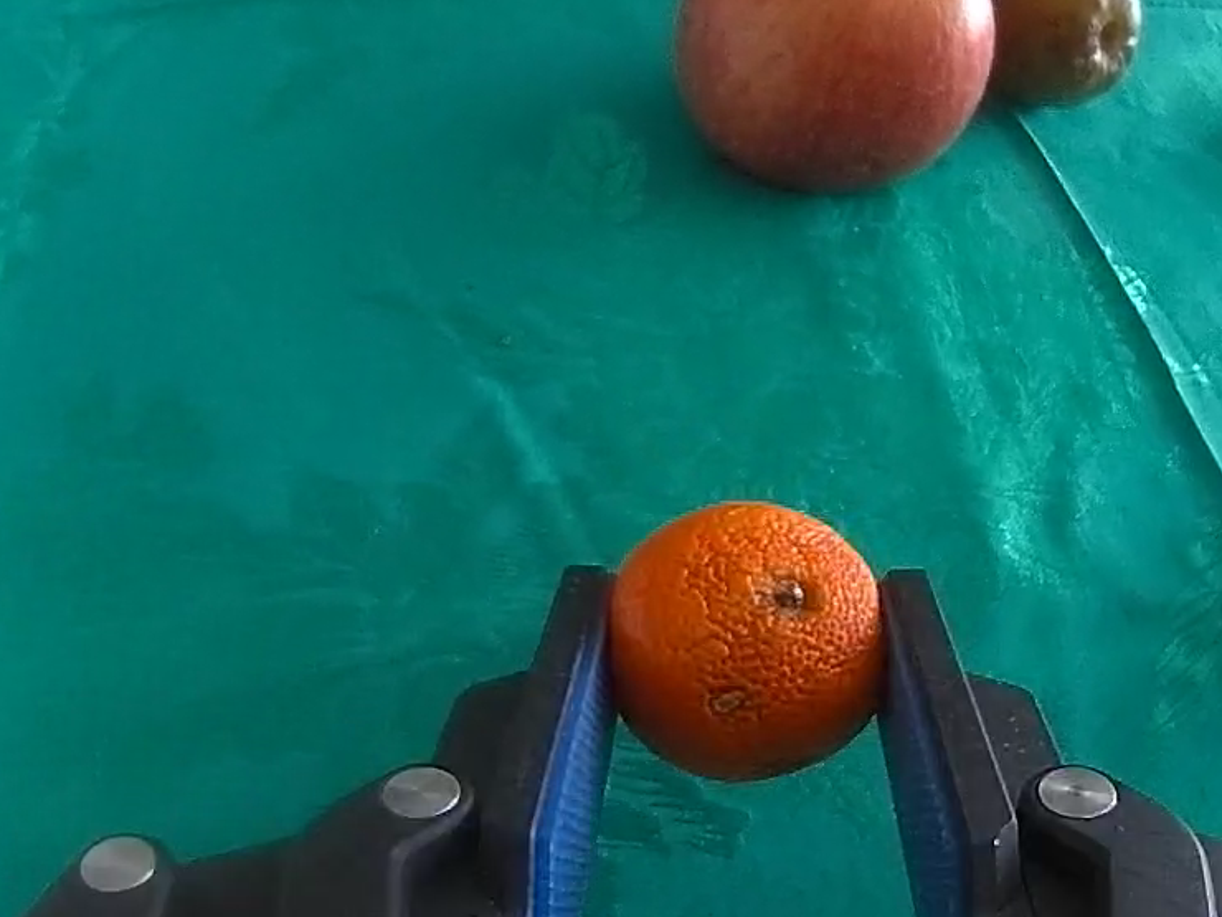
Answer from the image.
(1) How far should the jaws open to grab the small orange at [747, 612]?
Solution: 29 millimeters.
(2) Out of the red apple and the small orange at [747, 612], which one is the farther away?
Solution: The red apple.
